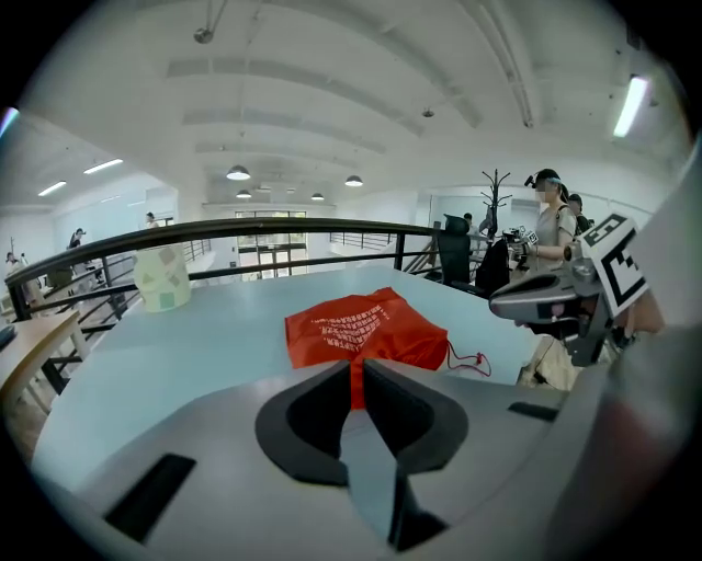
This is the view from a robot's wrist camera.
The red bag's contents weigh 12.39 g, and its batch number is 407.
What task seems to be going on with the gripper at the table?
Handling a drawstring bag
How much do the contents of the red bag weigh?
The contents of the red bag weigh 12.39 g.
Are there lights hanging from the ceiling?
Yes, there are lights hanging from the ceiling.
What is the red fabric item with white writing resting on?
The red fabric item is resting on the pale blue-white table.
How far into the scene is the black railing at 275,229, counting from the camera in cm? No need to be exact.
72
